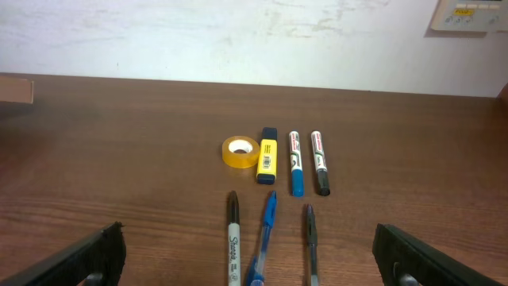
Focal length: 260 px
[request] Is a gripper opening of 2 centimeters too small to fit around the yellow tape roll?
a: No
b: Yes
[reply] b
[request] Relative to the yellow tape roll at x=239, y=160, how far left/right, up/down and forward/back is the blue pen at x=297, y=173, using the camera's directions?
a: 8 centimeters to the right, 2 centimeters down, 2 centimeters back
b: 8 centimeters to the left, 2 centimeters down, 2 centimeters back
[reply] a
